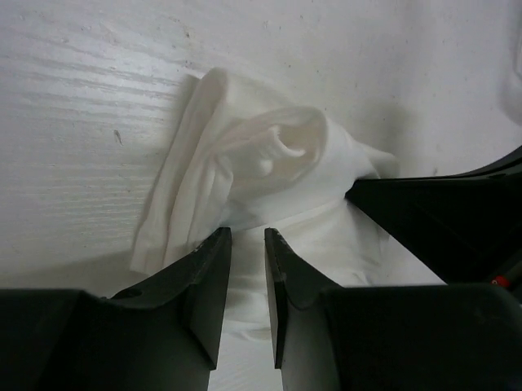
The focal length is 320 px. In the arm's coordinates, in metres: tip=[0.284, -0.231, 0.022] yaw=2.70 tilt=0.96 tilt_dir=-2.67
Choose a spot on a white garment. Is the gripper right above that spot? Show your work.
White garment: pixel (256, 162)
Going straight down, the gripper lands at: (231, 231)
Gap right in the picture ≈ 0.005 m
Gap up in the picture ≈ 0.033 m
Picture right, in the arm's axes = (cos(yaw), sin(yaw)) = (cos(2.70), sin(2.70)) = (-0.904, 0.427)
Picture up, in the arm's axes = (-sin(yaw), cos(yaw)) = (-0.427, -0.904)
Move = gap right × picture right + gap up × picture up = 0.005 × (-0.904, 0.427) + 0.033 × (-0.427, -0.904) = (-0.019, -0.028) m
Target = tip + move = (0.284, -0.231) + (-0.019, -0.028) = (0.265, -0.259) m
Length of the move = √((-0.019)² + (-0.028)²) = 0.034 m
Lined up (within 0.02 m)? 0.034 ≥ 0.02, so no
